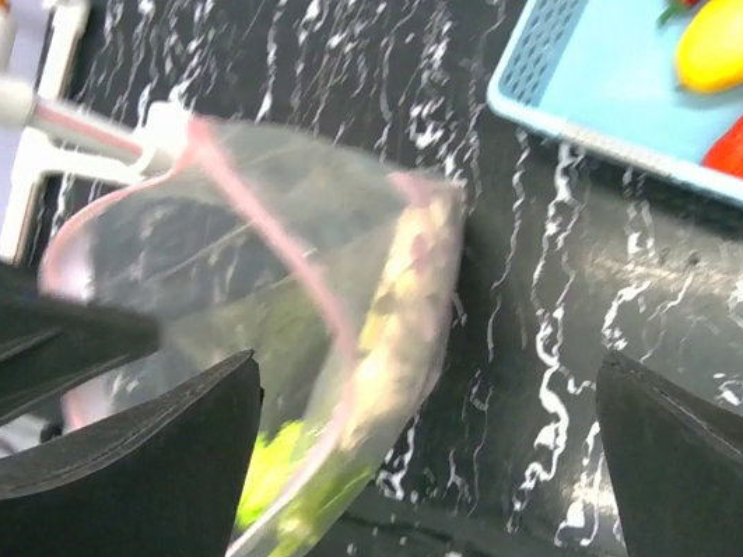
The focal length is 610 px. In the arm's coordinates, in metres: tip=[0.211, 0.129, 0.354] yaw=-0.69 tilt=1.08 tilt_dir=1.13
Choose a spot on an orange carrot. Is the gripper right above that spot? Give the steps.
Orange carrot: at (740, 154)
Going straight down, the gripper lands at: (613, 372)
Error right in the image ≈ 0.097 m
Error up in the image ≈ 0.146 m
Image right, in the arm's axes = (cos(yaw), sin(yaw)) = (cos(-0.69), sin(-0.69)) = (0.771, -0.637)
Image up, in the arm's axes = (-sin(yaw), cos(yaw)) = (0.637, 0.771)
Move = error right · image right + error up · image up = 0.097 · (0.771, -0.637) + 0.146 · (0.637, 0.771) = (0.168, 0.051) m
Target = tip + move = (0.211, 0.129) + (0.168, 0.051) = (0.379, 0.180) m
Distance to move = √(0.168² + 0.051²) = 0.176 m
Lined up (within 0.02 m)? 0.176 ≥ 0.02, so no
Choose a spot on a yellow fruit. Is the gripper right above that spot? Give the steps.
Yellow fruit: at (740, 35)
Going straight down, the gripper lands at: (613, 372)
Error right in the image ≈ 0.103 m
Error up in the image ≈ 0.226 m
Image right, in the arm's axes = (cos(yaw), sin(yaw)) = (cos(-0.69), sin(-0.69)) = (0.771, -0.637)
Image up, in the arm's axes = (-sin(yaw), cos(yaw)) = (0.637, 0.771)
Move = error right · image right + error up · image up = 0.103 · (0.771, -0.637) + 0.226 · (0.637, 0.771) = (0.223, 0.109) m
Target = tip + move = (0.211, 0.129) + (0.223, 0.109) = (0.434, 0.238) m
Distance to move = √(0.223² + 0.109²) = 0.248 m
Lined up (within 0.02 m)? 0.248 ≥ 0.02, so no
